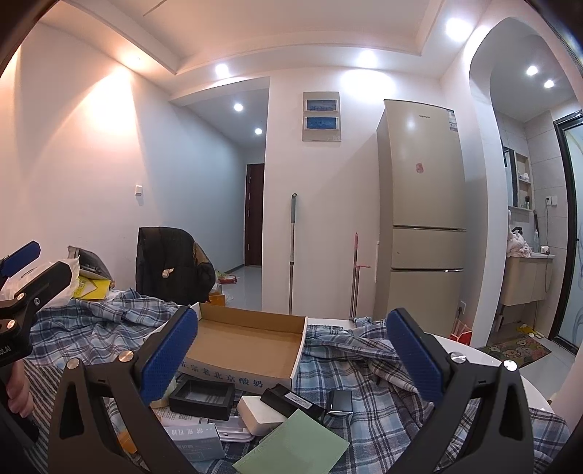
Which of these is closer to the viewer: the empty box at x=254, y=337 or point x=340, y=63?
the empty box at x=254, y=337
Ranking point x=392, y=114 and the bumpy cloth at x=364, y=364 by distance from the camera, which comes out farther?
point x=392, y=114
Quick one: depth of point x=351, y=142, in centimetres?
165.5 centimetres
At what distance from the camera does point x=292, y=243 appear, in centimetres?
180.0 centimetres
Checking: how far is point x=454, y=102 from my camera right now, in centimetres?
127.2 centimetres
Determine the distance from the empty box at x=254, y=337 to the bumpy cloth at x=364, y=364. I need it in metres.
0.210 metres
